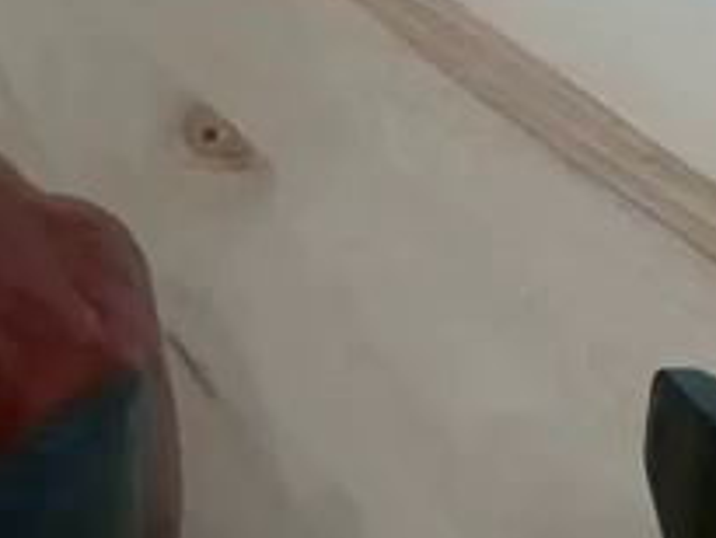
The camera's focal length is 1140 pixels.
### I'm trying to figure out if the spot at pixel <392, 64> or the spot at pixel <204, 434> is closer to the camera. Which? Answer in a sentence.
Pretty sure it's the spot at pixel <204, 434>.

### What's the distance from my viewpoint to the spot at pixel <427, 78>? Tell me briefly.
Estimated at 19.0 cm.

### What's the distance from my viewpoint to the spot at pixel <633, 141>? Tell me briefly.
Close to 17.6 cm.

### whats closer to the camera the spot at pixel <473, 263> or the spot at pixel <96, 410>
Tell me briefly.
The spot at pixel <96, 410>, by the look of it.

